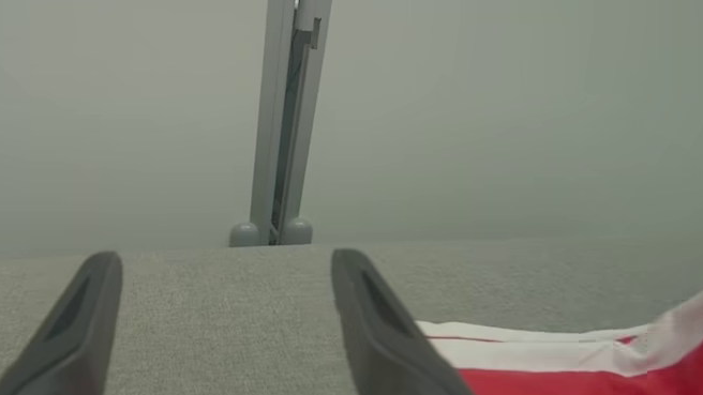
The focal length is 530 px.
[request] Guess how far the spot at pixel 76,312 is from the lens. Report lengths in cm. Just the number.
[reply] 7.5
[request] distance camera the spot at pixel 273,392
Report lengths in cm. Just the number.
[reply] 26.1
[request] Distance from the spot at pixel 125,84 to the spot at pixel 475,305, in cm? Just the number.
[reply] 44.4
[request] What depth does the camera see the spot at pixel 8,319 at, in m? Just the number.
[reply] 0.278
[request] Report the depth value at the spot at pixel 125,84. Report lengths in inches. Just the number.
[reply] 22.6
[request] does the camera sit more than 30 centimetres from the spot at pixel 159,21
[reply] Yes
